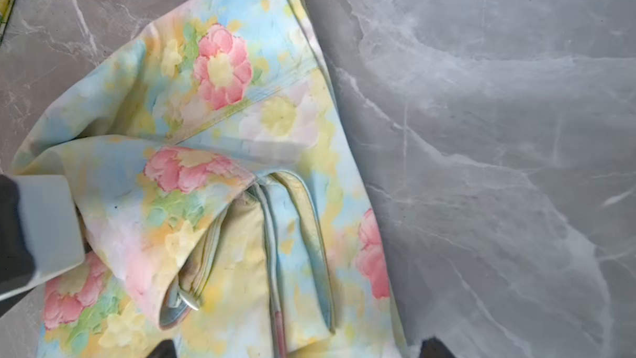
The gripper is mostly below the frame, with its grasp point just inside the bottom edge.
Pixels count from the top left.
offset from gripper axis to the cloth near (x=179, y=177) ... left 5.6 centimetres / up 0.1 centimetres
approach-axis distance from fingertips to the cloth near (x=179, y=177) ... 8.9 centimetres
